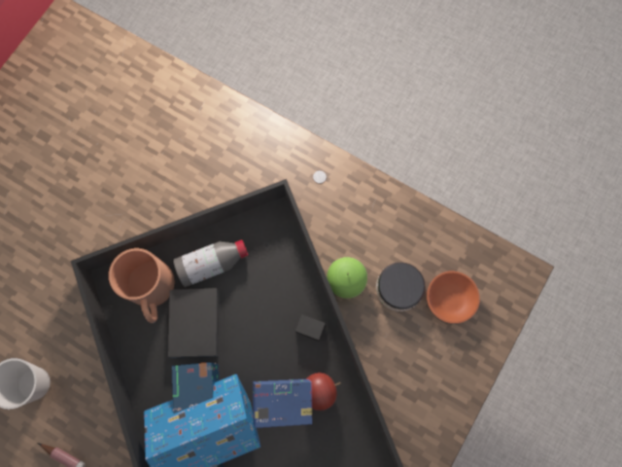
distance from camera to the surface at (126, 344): 43.6 inches
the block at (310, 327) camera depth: 42.3 inches
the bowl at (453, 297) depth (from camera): 43.9 inches
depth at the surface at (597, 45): 75.4 inches
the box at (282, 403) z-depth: 39.1 inches
